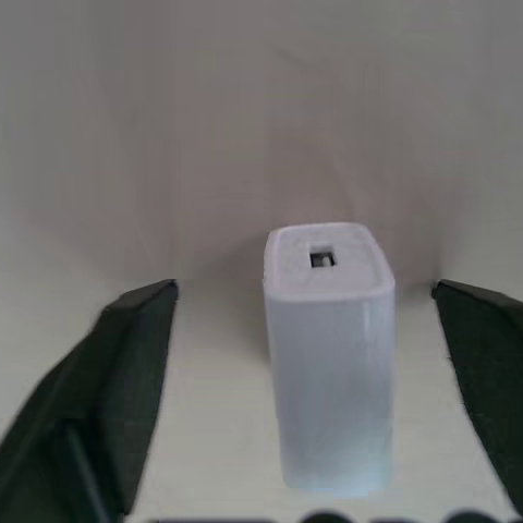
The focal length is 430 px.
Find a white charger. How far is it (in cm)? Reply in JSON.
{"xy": [327, 275], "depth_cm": 8.7}
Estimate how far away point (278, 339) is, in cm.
8.5
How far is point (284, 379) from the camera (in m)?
0.088
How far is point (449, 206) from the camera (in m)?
0.103
